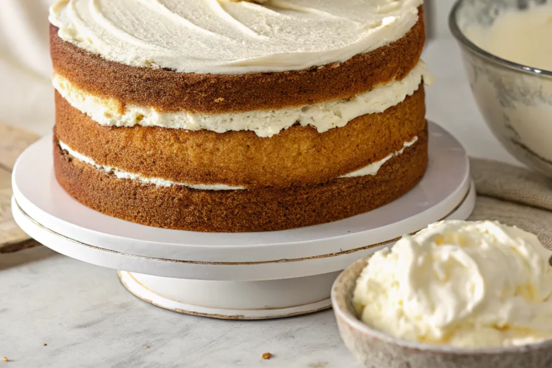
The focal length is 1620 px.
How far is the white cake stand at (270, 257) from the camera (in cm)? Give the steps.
Edge pixels: (14, 219), (475, 202)
Actual size ≈ 27.1 cm
Apparent size = sqrt((475 - 14)^2 + (219 - 202)^2) = 461 px
Depth = focal length * actual size / apparent size = 1620 * 27.1 / 461 = 95.2 cm
